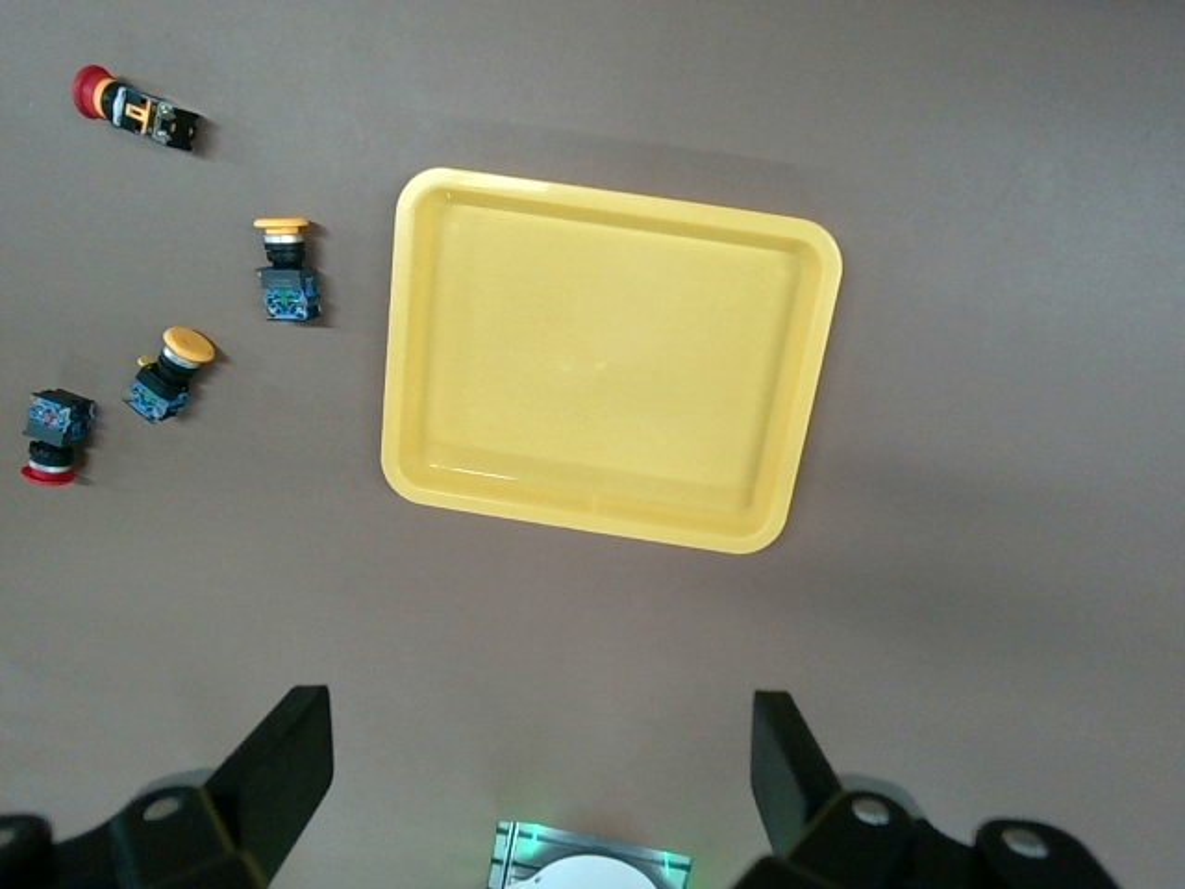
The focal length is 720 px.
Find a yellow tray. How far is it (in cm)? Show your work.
Position in the image: (606, 352)
Edge pixels: (389, 328), (814, 393)
Size in the image = √((814 − 389)² + (393 − 328)²) = 430 px
Physical size ≈ 33.4 cm
Depth = focal length × physical size ÷ size in the image = 720 × 33.4 ÷ 430 = 55.9 cm
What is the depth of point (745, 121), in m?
0.527
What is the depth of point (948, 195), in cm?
53.0
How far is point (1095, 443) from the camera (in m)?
0.573
